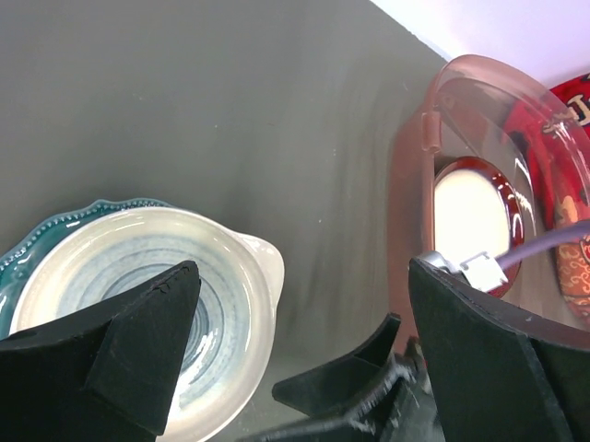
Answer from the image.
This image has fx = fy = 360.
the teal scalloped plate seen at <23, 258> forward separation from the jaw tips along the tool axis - 2.4 in
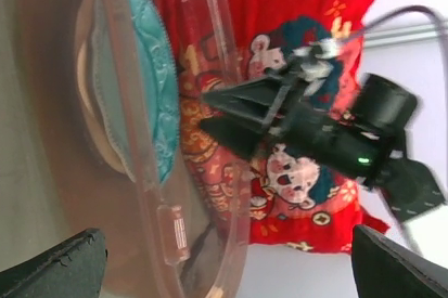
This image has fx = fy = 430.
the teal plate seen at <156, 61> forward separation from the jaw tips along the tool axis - 13.0 in
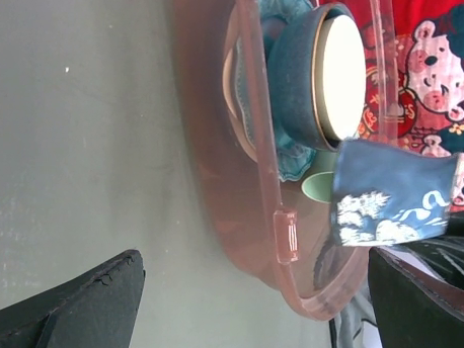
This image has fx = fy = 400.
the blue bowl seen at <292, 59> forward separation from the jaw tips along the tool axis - 9.3 in
